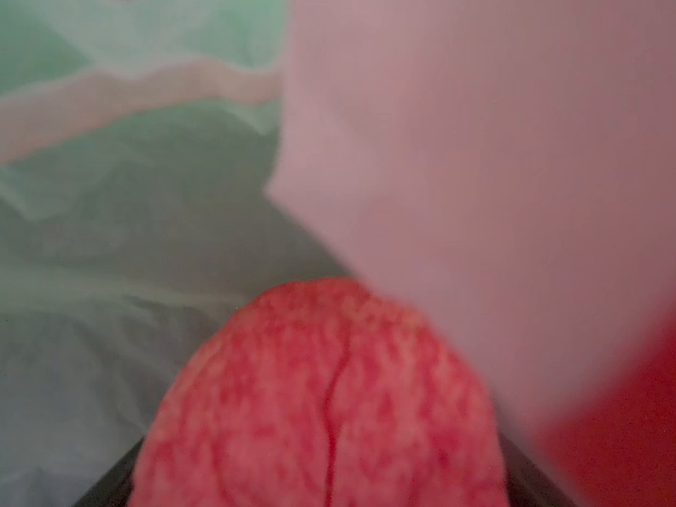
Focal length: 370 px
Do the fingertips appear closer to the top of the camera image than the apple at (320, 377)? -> No
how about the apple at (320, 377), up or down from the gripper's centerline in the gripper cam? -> Up
